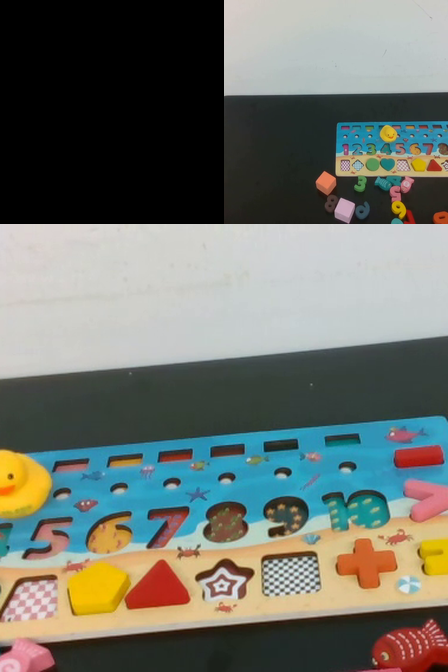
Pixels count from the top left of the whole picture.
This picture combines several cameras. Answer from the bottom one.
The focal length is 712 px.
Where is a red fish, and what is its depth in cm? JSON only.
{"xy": [414, 650], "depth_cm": 40.4}
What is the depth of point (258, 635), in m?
0.428
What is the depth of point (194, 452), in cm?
55.8
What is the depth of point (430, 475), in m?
0.524
